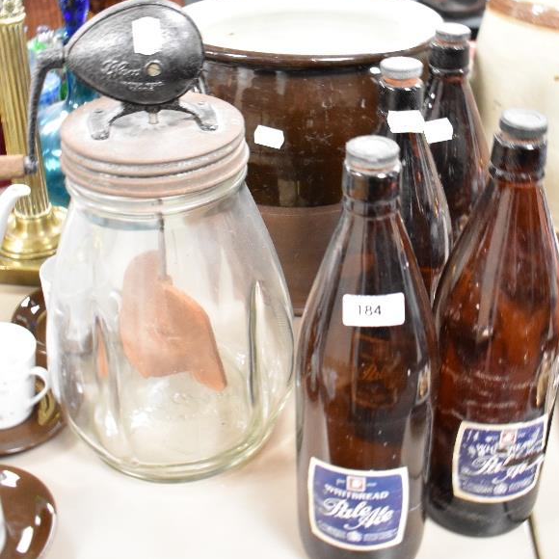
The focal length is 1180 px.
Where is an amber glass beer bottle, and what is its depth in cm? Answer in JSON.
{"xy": [365, 382], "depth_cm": 80.5}
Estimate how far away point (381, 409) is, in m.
0.804
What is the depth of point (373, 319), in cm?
78.5
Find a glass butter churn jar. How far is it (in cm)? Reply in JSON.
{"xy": [163, 261], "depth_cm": 89.0}
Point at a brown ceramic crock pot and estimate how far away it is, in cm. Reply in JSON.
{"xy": [305, 97], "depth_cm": 95.5}
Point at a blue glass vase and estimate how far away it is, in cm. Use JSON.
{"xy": [67, 104], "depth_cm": 111.4}
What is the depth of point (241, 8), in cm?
112.6
